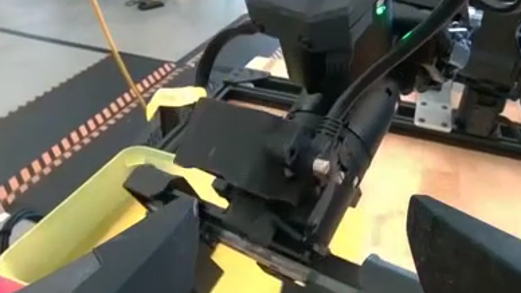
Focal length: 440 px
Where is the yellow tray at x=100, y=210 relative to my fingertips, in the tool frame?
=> 17.0 centimeters left; 14.8 centimeters down; 27.8 centimeters forward.
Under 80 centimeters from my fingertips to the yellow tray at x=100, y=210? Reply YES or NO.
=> YES.
